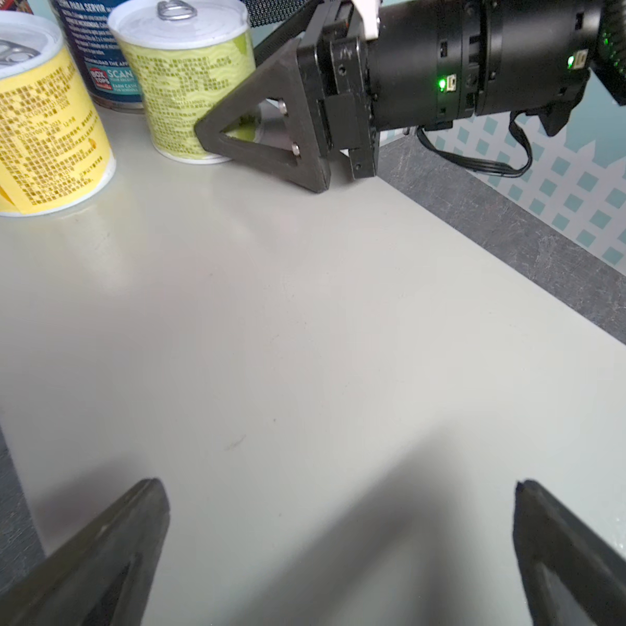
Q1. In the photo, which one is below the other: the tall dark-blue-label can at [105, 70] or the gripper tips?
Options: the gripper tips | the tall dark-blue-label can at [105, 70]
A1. the gripper tips

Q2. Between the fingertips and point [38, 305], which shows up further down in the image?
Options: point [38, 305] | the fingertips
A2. the fingertips

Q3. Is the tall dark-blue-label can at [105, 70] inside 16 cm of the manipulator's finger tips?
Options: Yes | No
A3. No

